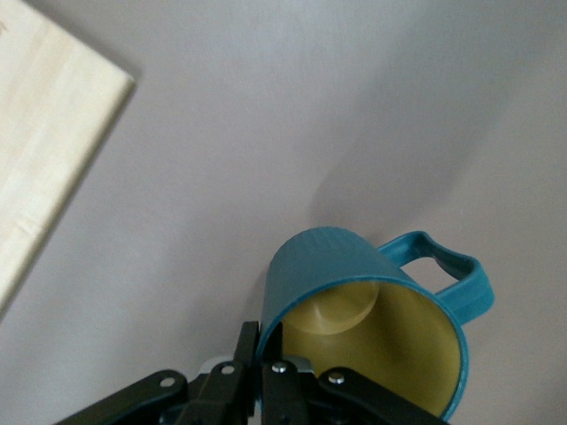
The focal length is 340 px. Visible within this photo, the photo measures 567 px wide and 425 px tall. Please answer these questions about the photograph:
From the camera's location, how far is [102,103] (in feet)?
0.810

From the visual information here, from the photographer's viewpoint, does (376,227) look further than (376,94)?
Yes

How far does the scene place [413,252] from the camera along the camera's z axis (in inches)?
8.50

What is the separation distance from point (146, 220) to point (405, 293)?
0.211 m

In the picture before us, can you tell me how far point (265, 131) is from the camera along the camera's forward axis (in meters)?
0.274

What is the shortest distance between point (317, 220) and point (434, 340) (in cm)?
15.2

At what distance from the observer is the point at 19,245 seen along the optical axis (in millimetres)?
265

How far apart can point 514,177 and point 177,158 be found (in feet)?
0.932

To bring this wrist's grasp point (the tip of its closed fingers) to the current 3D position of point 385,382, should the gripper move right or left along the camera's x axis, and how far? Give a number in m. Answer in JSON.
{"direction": "right", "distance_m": 0.061}

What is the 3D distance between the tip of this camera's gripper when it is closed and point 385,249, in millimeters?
96

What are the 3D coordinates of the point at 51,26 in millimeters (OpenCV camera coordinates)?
(-162, -130, 235)

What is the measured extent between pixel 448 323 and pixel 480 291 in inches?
0.88

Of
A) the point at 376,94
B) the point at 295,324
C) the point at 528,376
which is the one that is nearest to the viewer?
the point at 295,324

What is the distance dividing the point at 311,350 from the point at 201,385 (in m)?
0.101

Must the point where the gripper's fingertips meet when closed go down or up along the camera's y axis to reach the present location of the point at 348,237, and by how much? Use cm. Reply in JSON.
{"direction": "up", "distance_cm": 4.7}

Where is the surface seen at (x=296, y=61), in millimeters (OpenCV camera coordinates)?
(8, -118, 264)

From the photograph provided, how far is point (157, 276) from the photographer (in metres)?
0.297

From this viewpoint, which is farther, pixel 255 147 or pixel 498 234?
pixel 498 234

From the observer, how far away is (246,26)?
0.842ft

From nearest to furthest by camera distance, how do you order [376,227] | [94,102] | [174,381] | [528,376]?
1. [174,381]
2. [94,102]
3. [376,227]
4. [528,376]

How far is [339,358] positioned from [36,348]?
0.274 metres

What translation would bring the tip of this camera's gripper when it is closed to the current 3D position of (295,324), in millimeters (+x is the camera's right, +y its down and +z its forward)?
(17, 9, 50)

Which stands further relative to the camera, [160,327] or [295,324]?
[160,327]

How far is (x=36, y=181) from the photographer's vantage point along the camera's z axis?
25.7cm

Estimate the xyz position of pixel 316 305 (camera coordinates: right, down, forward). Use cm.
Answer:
(2.0, 5.8, 21.7)

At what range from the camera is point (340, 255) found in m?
0.152

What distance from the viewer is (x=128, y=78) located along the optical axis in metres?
0.246
